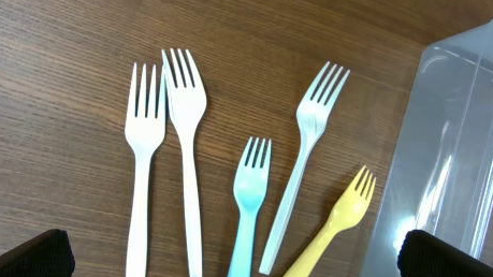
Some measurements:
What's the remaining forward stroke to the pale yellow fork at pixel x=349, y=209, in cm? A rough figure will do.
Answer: That'd be 14 centimeters.
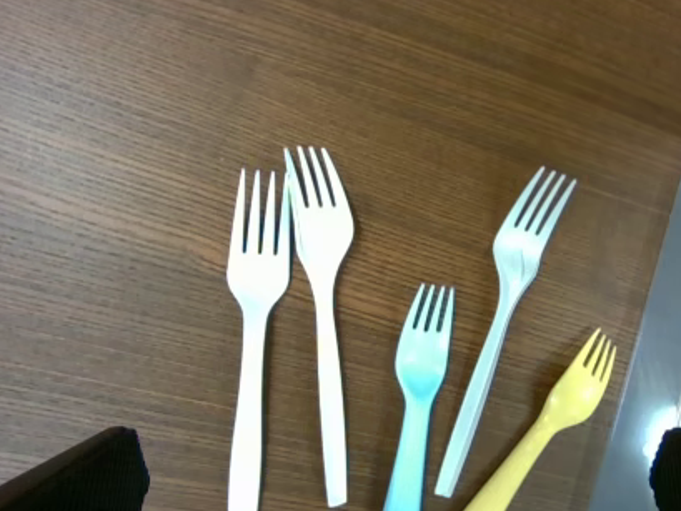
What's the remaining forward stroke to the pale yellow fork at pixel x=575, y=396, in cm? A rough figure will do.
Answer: That'd be 14 centimeters.
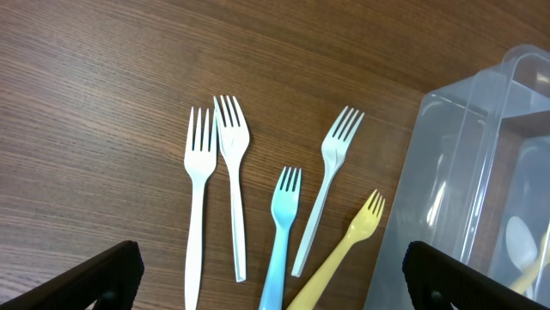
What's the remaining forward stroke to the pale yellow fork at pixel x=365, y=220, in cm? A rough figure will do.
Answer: That'd be 15 centimeters.
